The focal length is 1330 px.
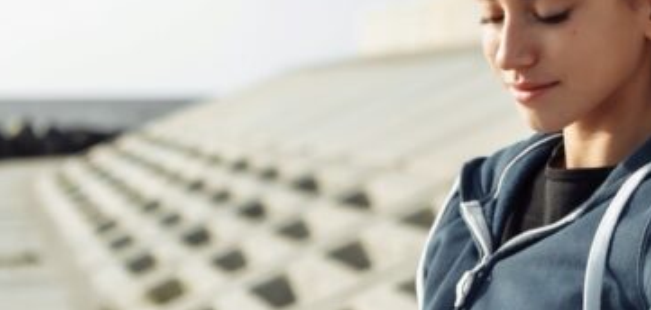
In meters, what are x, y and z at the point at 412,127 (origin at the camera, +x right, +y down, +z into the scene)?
(0.56, -0.18, 8.63)

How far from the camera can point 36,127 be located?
25.1 metres

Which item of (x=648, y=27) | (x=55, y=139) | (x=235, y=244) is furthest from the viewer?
(x=55, y=139)

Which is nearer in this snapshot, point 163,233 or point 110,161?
point 163,233

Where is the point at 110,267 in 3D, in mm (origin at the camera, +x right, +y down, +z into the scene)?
(-1344, 706, 8295)

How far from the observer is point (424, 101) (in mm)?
9772

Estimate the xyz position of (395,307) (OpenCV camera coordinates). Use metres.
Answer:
(0.24, 0.53, 4.60)

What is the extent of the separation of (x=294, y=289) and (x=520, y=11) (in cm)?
455

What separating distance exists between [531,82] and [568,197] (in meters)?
0.20

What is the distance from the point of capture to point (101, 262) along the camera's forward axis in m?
8.63

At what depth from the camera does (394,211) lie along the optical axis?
20.3 ft

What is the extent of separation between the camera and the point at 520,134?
704 centimetres

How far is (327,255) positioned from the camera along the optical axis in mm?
5955

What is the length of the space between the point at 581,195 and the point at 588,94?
0.16 meters

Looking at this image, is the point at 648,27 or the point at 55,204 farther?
the point at 55,204

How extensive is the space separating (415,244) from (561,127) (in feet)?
12.3

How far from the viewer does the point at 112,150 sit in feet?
52.4

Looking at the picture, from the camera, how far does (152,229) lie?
8.96 meters

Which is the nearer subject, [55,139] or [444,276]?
[444,276]

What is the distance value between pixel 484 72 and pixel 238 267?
12.6 ft

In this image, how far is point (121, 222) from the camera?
394 inches

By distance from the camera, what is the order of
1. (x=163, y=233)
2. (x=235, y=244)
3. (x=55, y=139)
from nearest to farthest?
(x=235, y=244) → (x=163, y=233) → (x=55, y=139)

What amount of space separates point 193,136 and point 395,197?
7.30 m
